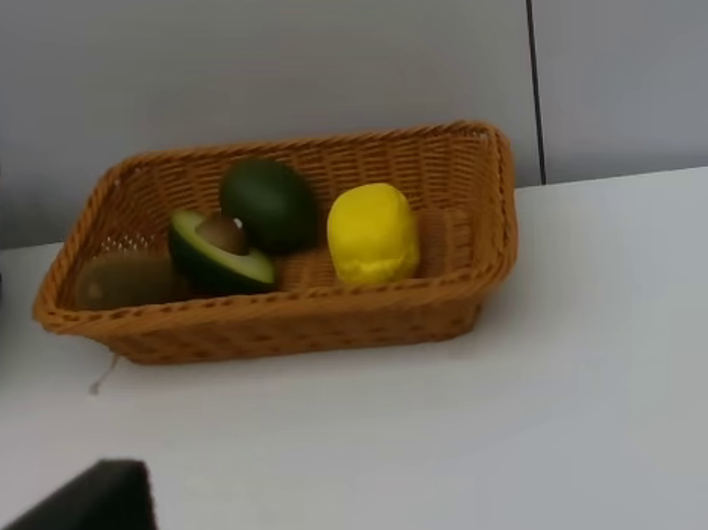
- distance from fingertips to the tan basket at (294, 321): 44 cm.
